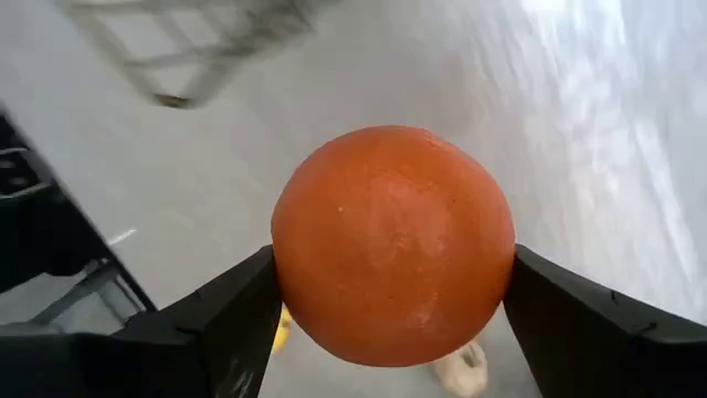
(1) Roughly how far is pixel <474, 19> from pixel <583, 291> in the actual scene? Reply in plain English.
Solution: Taking depth into account, pixel <474, 19> and pixel <583, 291> are 17.9 cm apart.
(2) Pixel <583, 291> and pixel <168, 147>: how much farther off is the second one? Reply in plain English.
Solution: Relative to the camera, pixel <168, 147> is deeper than pixel <583, 291> by 23.4 cm.
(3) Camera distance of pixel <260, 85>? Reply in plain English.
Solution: Seen from the camera, pixel <260, 85> lies at a depth of 25.8 cm.
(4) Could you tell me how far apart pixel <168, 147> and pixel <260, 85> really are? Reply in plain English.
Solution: The 3D distance between pixel <168, 147> and pixel <260, 85> comes to 11.2 cm.
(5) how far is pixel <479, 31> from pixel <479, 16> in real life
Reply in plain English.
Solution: Pixel <479, 16> and pixel <479, 31> are 0.8 cm apart.
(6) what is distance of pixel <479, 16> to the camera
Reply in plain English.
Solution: Pixel <479, 16> appears at a camera distance of 20.1 cm.
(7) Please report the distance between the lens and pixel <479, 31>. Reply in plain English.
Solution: Measured from the camera, pixel <479, 31> is 20.4 cm away.
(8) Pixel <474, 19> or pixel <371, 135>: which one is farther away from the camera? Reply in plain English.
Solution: Comparing pixel <474, 19> with pixel <371, 135>, the object at greater depth is pixel <474, 19>.
